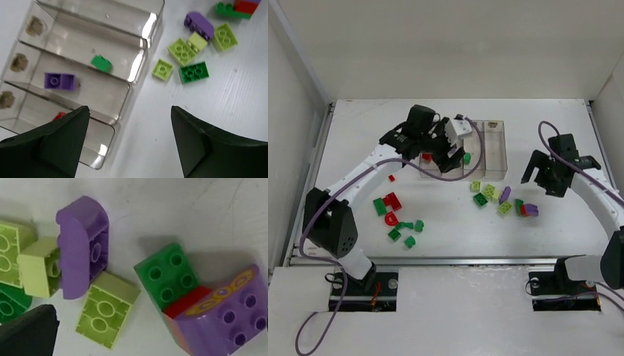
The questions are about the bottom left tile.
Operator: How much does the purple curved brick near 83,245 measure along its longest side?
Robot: 60 mm.
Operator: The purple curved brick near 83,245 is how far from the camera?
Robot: 224 mm.
